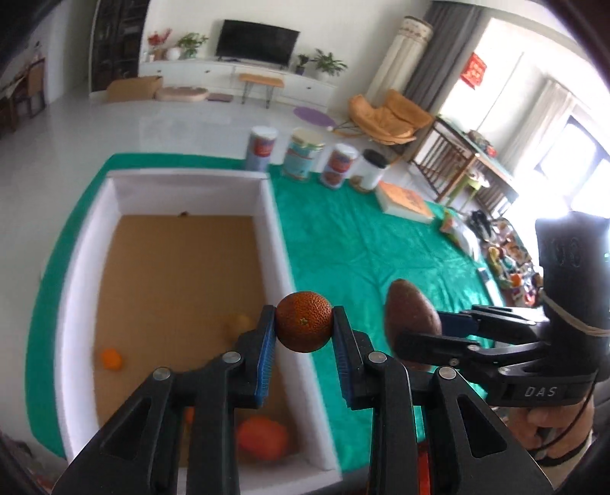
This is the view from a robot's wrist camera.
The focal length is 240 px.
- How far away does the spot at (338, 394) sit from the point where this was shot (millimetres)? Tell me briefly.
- Looks like 325 mm.
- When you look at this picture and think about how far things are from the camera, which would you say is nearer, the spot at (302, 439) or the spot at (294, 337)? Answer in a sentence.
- The spot at (294, 337) is closer to the camera.
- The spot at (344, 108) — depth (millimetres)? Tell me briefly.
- 2614 mm or so.
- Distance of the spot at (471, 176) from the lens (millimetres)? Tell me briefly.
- Close to 1694 mm.
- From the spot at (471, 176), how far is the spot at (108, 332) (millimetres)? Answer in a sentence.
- I get 2505 mm.
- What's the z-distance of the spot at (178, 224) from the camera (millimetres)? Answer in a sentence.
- It's 407 mm away.
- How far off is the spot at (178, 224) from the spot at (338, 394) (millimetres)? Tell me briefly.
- Close to 416 mm.
